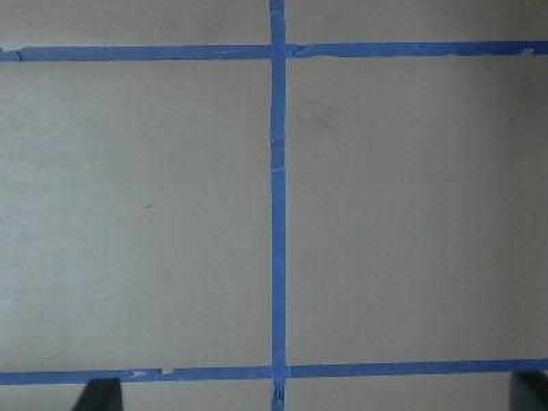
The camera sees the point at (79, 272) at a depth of 0.464 m.
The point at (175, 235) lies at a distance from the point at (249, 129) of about 0.094 m.
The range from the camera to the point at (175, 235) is 0.461 m.
